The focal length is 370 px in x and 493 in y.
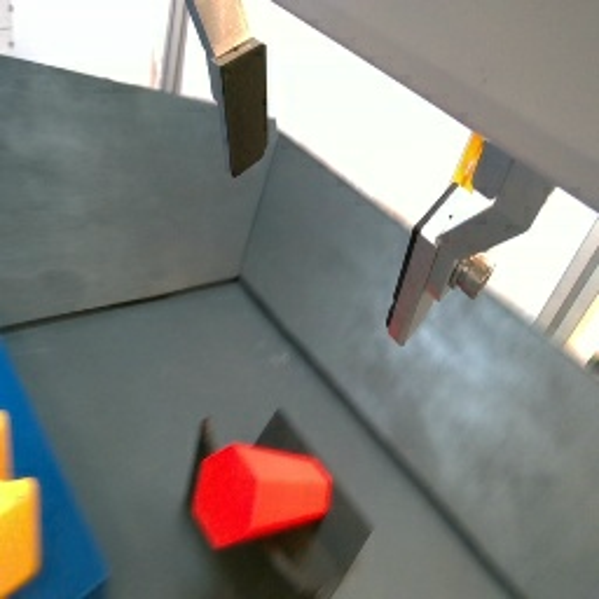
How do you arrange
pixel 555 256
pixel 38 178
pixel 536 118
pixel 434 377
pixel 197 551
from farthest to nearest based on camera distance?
pixel 555 256, pixel 434 377, pixel 38 178, pixel 197 551, pixel 536 118

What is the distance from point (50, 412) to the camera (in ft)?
1.03

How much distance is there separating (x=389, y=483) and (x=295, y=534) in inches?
5.36

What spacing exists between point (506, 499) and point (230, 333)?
1.133 ft

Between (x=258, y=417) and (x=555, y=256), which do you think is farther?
(x=555, y=256)

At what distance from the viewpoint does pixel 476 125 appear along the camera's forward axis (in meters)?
0.07

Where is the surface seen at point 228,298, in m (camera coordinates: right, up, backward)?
(-0.093, 0.004, -0.531)

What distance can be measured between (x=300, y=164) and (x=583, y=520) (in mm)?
500

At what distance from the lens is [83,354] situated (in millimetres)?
370

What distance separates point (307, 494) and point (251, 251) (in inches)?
14.01

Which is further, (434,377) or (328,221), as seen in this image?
(328,221)

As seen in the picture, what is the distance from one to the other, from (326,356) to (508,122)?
430 mm

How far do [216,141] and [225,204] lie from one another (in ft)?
0.24

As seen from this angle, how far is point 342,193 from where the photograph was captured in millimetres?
571

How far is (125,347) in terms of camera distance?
397mm

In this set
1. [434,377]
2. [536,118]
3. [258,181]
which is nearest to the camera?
[536,118]

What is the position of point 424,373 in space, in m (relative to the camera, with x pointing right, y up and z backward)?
(0.162, -0.066, -0.448)

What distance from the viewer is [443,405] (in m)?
0.43

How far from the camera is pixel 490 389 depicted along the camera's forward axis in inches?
16.72

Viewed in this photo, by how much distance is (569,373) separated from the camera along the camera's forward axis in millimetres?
413

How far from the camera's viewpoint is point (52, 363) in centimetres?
35.0

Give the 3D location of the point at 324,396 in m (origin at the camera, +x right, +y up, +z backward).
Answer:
(0.040, -0.089, -0.461)

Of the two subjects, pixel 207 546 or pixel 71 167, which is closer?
pixel 207 546
